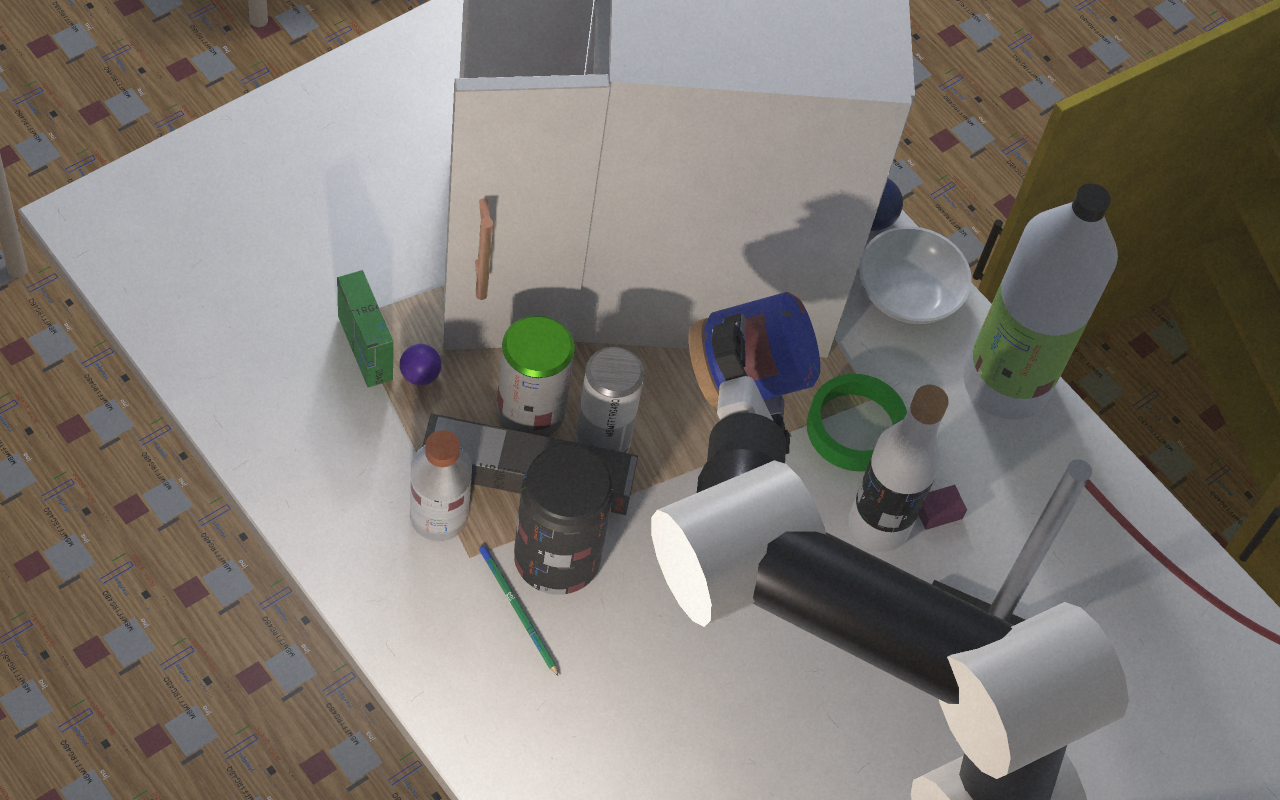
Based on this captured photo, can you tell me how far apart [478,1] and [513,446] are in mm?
418

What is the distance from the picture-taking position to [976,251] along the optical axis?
343.3 centimetres

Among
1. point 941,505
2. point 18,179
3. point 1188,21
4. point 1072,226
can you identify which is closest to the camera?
point 1072,226

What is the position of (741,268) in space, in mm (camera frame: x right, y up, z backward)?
(94, 122, -2076)

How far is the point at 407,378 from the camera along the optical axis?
6.973 feet

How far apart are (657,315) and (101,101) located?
1.558m

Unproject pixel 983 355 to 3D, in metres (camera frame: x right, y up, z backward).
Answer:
(0.329, 0.043, -2.150)

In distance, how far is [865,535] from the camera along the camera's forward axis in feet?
6.869

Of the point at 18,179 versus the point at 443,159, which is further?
the point at 18,179

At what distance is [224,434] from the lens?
2.101 m

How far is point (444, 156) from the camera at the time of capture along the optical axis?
2289 mm

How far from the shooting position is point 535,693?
2.000 meters

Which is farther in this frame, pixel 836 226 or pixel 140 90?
pixel 140 90

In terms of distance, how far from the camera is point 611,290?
211.0 centimetres

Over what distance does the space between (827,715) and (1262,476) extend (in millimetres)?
1457

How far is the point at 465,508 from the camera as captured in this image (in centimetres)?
203.8

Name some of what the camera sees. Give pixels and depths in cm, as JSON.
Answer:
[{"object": "bottle", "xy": [440, 487], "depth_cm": 198.2}, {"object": "box", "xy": [365, 328], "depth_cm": 208.9}]

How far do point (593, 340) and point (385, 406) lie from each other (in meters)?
0.213
